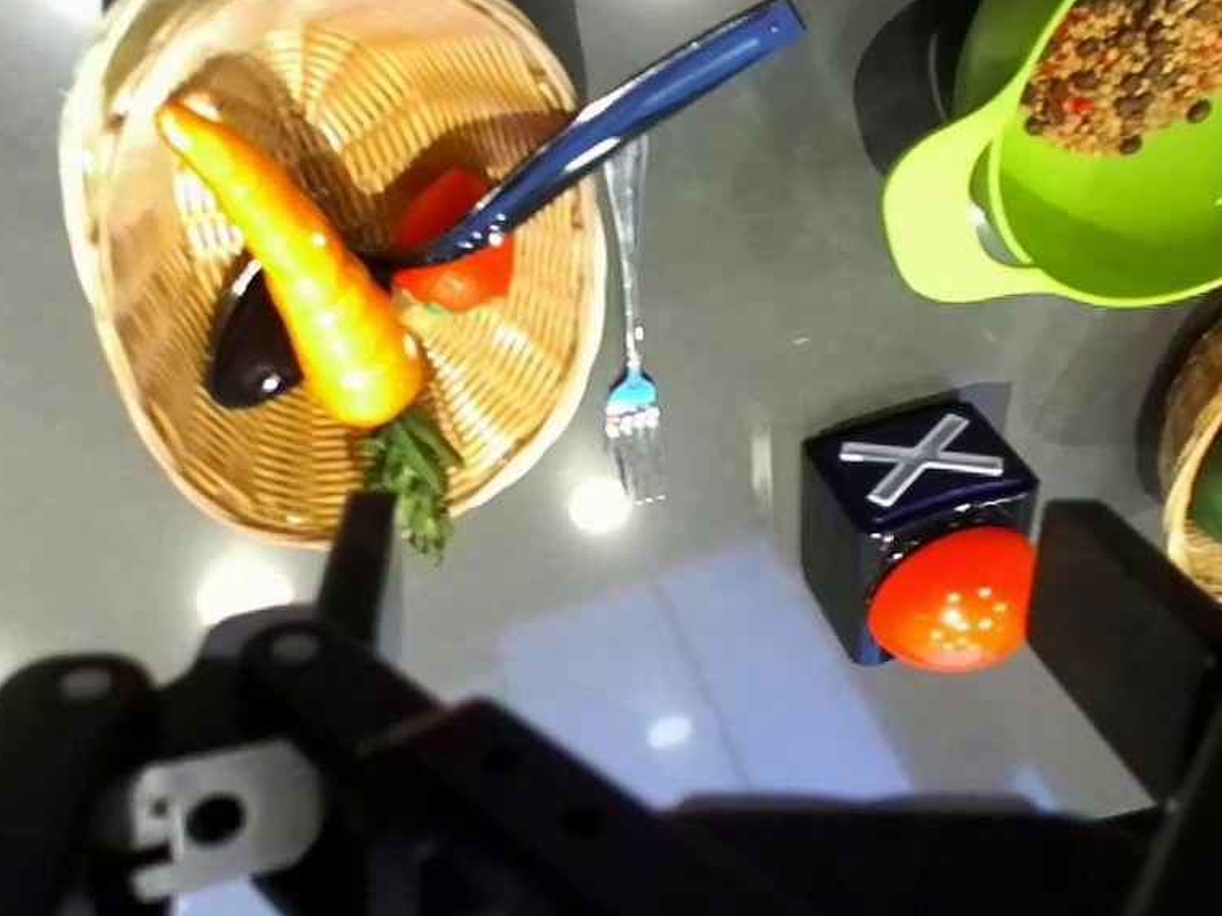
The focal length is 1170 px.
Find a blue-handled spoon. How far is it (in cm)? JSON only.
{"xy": [665, 88], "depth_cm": 37.5}
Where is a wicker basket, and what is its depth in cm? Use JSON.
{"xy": [505, 404], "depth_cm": 50.9}
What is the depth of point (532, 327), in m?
0.499
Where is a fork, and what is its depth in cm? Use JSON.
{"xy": [633, 404], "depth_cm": 57.8}
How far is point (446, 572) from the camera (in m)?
0.623
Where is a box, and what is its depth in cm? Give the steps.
Pixel: (907, 474)
Edge pixels: (807, 585), (988, 422)
Span in pixels = √((988 − 807)² + (585 − 422)²) = 244 px
Physical span ≈ 13.1 cm
Depth = focal length × physical span ÷ span in pixels = 1170 × 13.1 ÷ 244 = 62.8 cm
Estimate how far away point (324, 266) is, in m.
0.440
